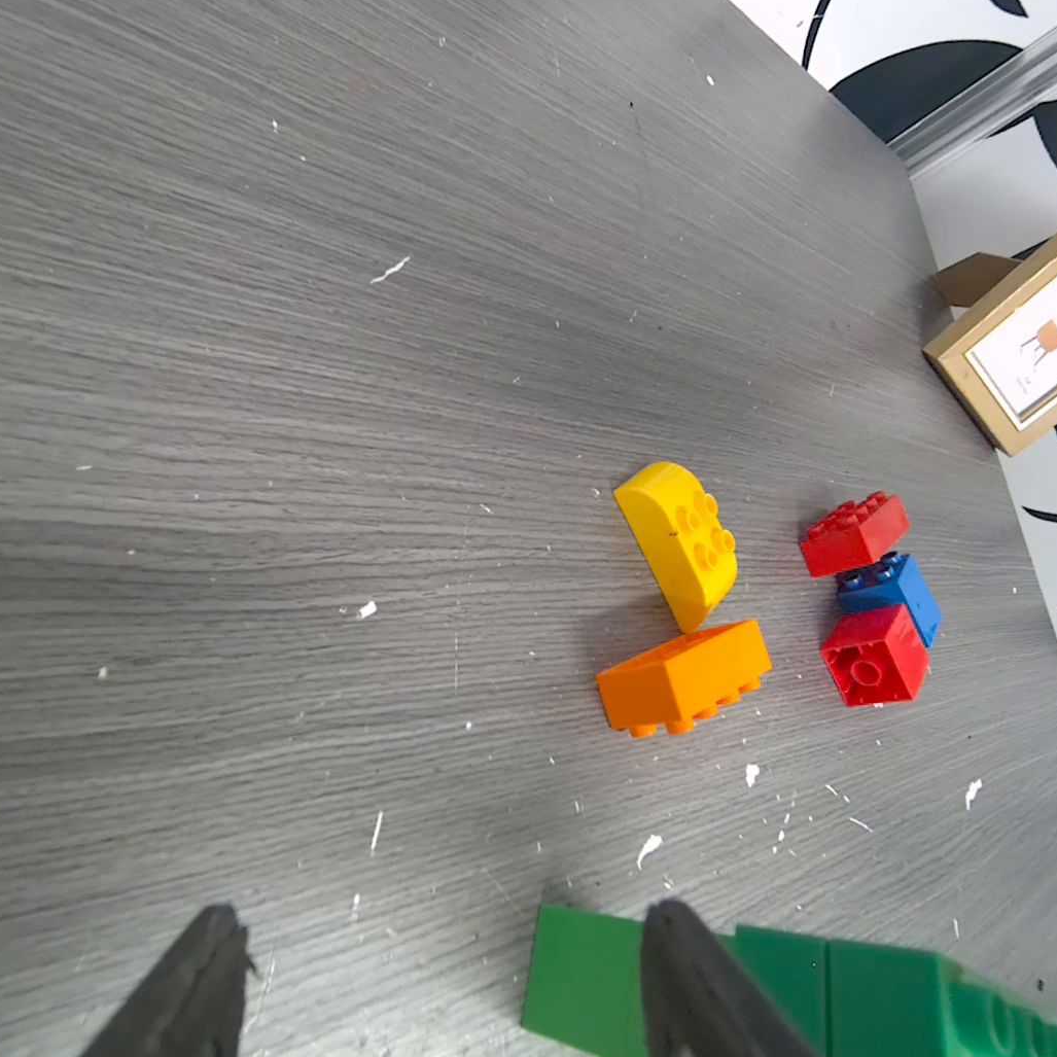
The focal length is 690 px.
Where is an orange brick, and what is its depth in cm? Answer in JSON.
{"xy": [684, 679], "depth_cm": 22.9}
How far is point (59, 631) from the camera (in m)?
0.15
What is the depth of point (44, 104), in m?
0.18
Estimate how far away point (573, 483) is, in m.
0.27
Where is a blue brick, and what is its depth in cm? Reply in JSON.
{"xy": [883, 586], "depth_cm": 36.2}
